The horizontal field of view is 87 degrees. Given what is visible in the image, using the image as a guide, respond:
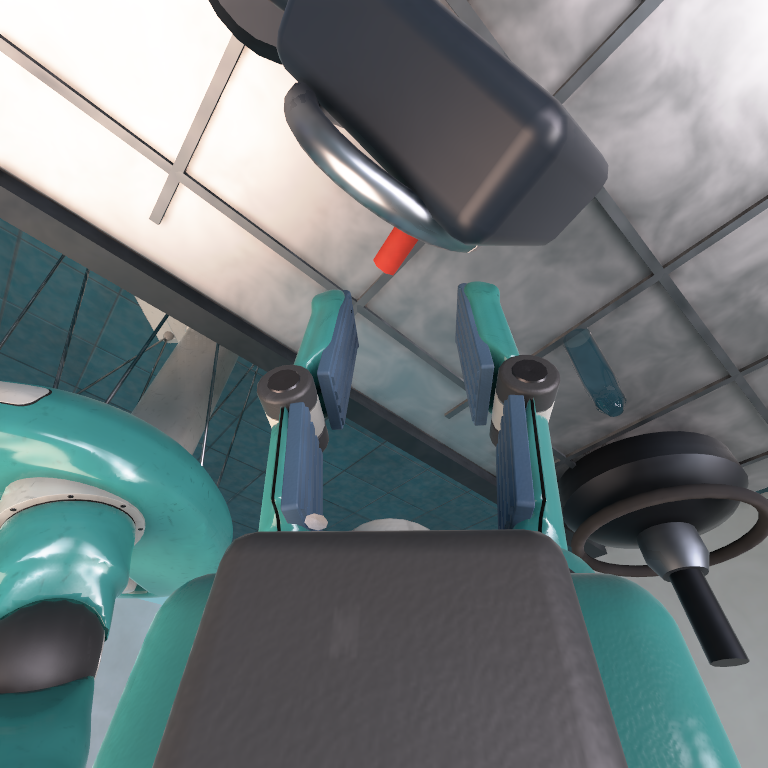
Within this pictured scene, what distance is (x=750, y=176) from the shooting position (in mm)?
304

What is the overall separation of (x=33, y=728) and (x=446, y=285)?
1.591 ft

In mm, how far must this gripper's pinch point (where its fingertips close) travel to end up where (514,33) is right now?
249

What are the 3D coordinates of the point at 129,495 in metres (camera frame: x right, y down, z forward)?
(-0.312, 0.137, 0.491)

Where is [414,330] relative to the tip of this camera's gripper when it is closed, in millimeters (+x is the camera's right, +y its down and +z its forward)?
(24, -40, 276)

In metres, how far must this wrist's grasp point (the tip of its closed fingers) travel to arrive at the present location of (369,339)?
0.288

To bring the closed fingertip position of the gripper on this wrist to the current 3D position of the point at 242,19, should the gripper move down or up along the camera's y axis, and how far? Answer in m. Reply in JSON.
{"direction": "up", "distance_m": 0.200}

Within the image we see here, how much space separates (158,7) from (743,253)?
477 mm

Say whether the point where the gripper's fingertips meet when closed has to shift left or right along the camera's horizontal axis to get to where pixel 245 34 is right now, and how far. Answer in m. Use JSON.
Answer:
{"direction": "left", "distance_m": 0.093}

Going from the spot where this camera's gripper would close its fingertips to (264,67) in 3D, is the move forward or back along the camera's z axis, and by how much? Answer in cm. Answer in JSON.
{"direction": "forward", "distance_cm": 13.3}

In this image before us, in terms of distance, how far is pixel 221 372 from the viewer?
41.10 inches

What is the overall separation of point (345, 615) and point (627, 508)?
1.760 ft

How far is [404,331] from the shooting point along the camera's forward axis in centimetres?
41.2

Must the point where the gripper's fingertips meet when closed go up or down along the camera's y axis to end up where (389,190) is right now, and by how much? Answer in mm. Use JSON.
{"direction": "up", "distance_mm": 33}

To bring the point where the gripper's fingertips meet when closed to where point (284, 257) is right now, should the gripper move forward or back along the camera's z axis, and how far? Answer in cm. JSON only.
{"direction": "forward", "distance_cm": 22.0}

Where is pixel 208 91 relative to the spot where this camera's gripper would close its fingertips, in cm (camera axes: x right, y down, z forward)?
(-12.8, -18.6, 13.9)

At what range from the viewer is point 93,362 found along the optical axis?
1598 mm

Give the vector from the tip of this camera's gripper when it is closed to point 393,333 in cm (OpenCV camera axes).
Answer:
(0.2, -3.6, 27.3)

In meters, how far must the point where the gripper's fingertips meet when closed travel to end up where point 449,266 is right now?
0.250

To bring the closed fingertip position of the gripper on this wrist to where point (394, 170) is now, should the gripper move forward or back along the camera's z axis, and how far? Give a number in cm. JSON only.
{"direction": "back", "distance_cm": 3.0}
